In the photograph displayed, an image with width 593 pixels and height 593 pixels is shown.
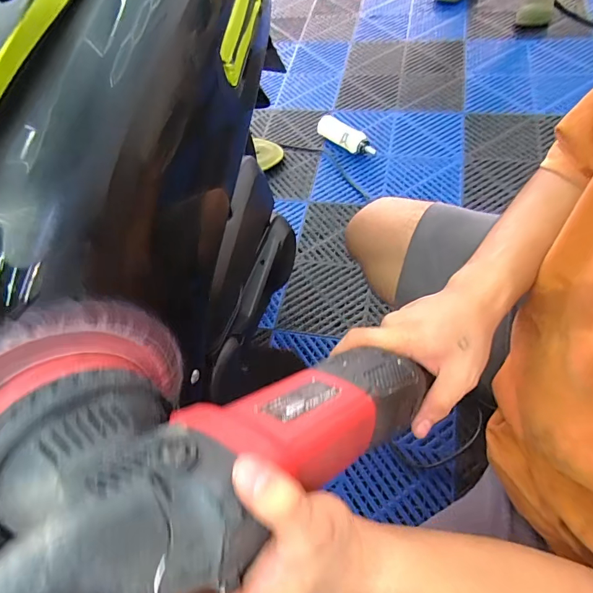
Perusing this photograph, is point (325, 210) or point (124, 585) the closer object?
point (124, 585)

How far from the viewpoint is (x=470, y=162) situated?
1.132 m

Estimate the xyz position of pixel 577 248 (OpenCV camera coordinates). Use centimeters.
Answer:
(23.0, -3.9, 33.7)

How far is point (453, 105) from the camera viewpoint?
1271mm

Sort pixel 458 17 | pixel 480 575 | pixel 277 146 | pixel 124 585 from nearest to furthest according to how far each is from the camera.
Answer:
pixel 124 585 < pixel 480 575 < pixel 277 146 < pixel 458 17

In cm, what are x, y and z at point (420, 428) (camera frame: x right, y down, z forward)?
(9.8, 10.4, 32.5)

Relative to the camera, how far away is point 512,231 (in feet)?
1.279

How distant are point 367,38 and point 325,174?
75.0 centimetres

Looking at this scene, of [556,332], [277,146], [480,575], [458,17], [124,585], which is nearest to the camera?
[124,585]

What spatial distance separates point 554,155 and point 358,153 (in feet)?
2.745

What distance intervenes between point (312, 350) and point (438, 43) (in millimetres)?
1259

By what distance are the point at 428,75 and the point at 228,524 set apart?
154.0 centimetres

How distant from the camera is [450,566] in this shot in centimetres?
25.9

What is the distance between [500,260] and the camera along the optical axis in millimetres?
372

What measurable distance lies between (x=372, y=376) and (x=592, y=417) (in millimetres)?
160

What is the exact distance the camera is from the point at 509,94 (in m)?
1.260

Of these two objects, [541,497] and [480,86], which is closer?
[541,497]

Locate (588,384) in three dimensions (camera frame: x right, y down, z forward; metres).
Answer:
(0.212, 0.064, 0.299)

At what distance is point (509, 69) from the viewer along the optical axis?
1.325m

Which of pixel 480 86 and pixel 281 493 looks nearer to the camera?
pixel 281 493

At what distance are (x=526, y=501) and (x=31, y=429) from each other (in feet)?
1.383

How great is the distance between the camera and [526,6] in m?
1.419

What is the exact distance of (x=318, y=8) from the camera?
1.776 m
